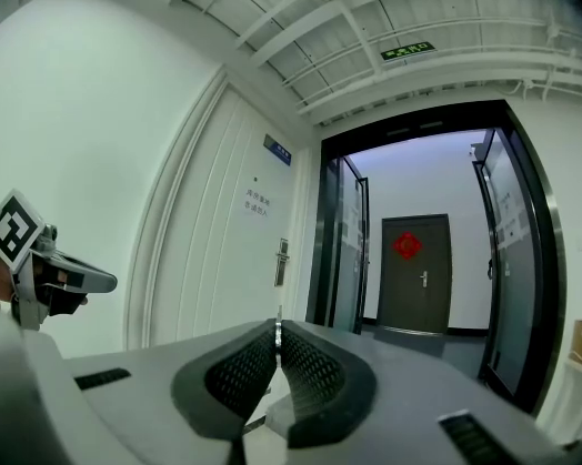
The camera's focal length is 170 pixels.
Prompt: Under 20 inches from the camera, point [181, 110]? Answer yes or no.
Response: no

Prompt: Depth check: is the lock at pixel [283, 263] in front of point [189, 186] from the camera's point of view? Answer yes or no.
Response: no

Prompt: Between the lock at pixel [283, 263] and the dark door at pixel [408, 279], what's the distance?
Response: 308.9 centimeters

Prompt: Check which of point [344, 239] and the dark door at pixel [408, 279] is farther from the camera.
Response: the dark door at pixel [408, 279]

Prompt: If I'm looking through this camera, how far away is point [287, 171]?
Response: 129.3 centimeters

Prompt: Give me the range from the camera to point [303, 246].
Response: 135.4 centimeters

